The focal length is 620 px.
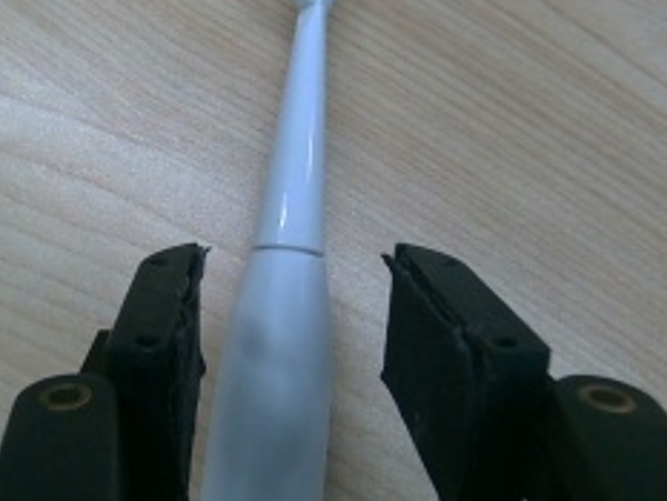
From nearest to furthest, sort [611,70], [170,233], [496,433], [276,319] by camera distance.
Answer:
[496,433], [276,319], [170,233], [611,70]

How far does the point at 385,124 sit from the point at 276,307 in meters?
0.059

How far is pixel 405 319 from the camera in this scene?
0.094 m

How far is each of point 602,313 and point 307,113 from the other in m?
0.082

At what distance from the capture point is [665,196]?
160mm

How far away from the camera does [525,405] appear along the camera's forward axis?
0.246 feet

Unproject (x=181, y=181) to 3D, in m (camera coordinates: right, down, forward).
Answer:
(-0.036, -0.016, 0.145)

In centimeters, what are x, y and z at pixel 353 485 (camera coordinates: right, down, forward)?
(0.4, 5.2, 14.0)

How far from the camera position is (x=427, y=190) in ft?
0.502

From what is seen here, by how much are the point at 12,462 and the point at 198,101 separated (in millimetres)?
110

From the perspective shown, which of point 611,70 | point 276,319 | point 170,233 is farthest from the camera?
point 611,70

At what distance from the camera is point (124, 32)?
149 millimetres

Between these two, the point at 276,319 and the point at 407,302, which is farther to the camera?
the point at 276,319

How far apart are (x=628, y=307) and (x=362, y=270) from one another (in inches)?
2.45

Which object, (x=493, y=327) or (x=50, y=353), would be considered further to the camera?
(x=50, y=353)

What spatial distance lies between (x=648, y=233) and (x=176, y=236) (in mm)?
111

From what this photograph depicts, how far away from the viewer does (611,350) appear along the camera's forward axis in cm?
15.3

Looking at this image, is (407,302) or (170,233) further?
(170,233)

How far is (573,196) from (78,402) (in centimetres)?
12.9

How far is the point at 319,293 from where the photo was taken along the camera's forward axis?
127 mm

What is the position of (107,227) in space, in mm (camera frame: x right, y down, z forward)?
(-53, -5, 141)

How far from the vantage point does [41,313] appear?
0.446 feet

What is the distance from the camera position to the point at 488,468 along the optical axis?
0.077 metres
